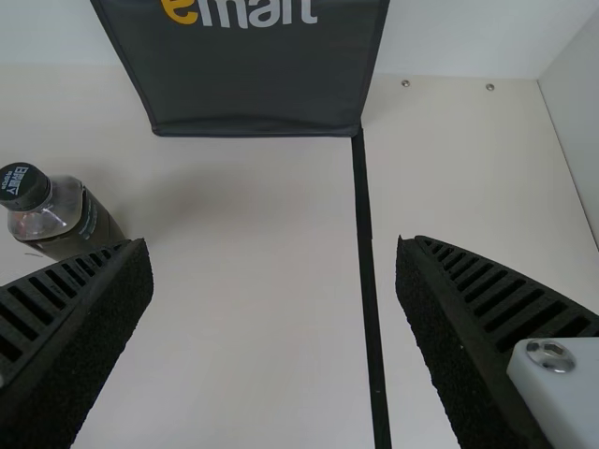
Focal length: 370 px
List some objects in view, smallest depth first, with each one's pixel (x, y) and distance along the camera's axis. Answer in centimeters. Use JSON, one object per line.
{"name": "plastic bottle", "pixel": [59, 217], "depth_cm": 33.0}
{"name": "black emart bag", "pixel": [197, 67], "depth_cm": 41.4}

